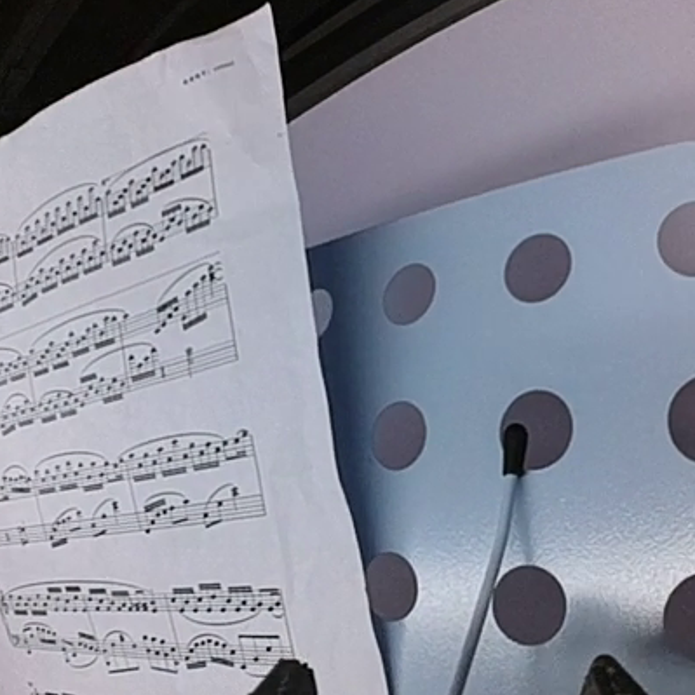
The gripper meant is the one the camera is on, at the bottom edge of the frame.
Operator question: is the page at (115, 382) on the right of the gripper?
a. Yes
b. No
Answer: b
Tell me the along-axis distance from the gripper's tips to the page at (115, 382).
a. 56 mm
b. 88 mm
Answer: b
